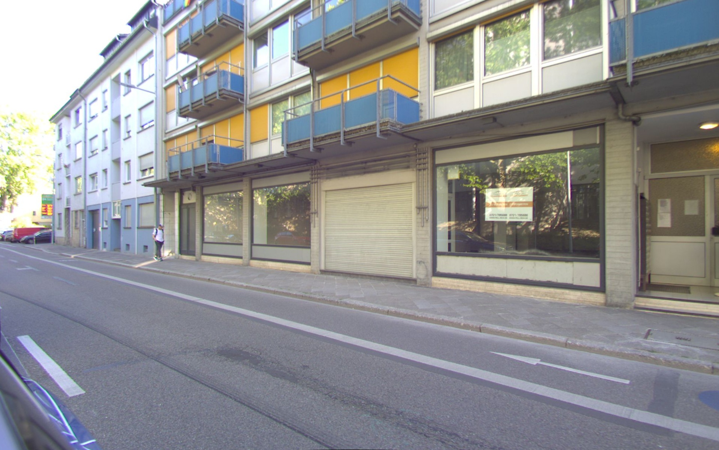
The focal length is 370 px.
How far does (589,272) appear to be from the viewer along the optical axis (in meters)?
7.04

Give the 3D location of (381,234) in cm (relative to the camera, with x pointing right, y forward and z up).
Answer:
(77, 1032, -29)

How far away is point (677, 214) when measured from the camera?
26.3 ft

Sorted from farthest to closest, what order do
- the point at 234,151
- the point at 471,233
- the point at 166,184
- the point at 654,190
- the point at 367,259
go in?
the point at 471,233
the point at 166,184
the point at 234,151
the point at 367,259
the point at 654,190

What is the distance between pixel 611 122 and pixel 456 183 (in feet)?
14.9

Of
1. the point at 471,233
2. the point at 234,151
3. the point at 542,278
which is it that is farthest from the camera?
the point at 471,233

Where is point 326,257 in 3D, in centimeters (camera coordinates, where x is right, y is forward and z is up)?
(-85, 1172, -102)

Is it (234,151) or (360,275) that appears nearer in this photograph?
(360,275)

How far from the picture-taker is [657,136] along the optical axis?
26.4 ft

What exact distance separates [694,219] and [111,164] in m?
30.5

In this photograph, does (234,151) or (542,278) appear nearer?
(542,278)

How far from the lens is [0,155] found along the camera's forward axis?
233 ft

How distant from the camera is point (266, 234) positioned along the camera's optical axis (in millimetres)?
15065

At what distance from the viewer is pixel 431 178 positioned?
922 centimetres

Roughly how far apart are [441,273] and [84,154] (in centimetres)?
3297

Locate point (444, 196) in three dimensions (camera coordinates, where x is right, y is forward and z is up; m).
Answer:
(2.32, 9.55, 0.68)

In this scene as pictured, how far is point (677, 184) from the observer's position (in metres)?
8.01

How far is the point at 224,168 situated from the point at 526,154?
10.4 metres

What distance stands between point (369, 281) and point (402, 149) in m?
3.62

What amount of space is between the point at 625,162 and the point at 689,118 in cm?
148

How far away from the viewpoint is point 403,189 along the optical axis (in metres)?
9.83

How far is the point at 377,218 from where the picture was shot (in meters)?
10.4

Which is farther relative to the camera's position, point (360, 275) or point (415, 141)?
point (360, 275)
